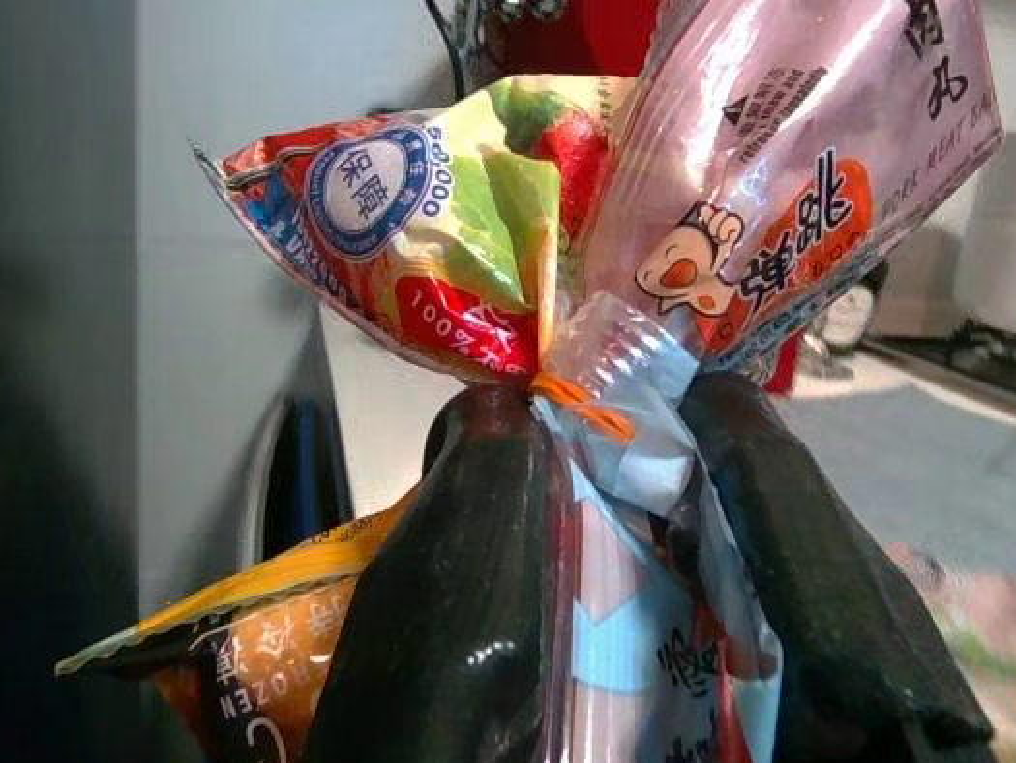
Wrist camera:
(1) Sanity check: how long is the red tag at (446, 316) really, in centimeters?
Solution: about 1.8 cm
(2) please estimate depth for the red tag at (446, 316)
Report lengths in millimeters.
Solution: about 91 mm
